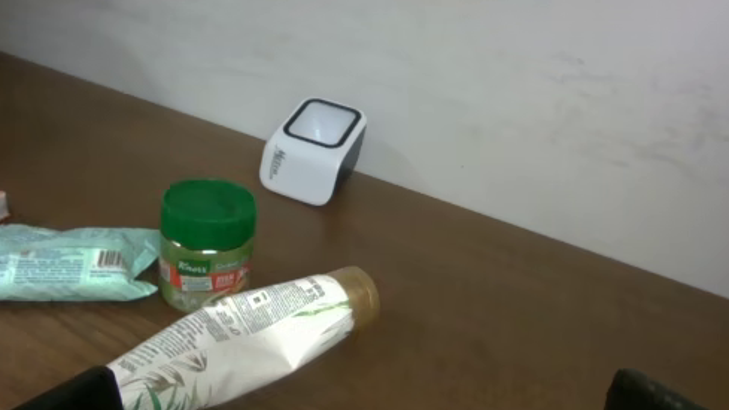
What is the depth value of the spot at pixel (164, 182)?
530 millimeters
Work out which of the spot at pixel (270, 249) and the spot at pixel (230, 33) is closer to the camera.
the spot at pixel (270, 249)
Range to the spot at pixel (604, 224)?
589 millimeters
How far into the scene is the spot at pixel (720, 349), counting from the camera?
469 millimeters
What's the depth of the spot at pixel (513, 321) in this frame?
435 millimeters
What's the camera's distance to the spot at pixel (403, 140)?
636 millimeters
So how far is the spot at pixel (230, 33) from the spot at pixel (513, 321)?
520 millimeters
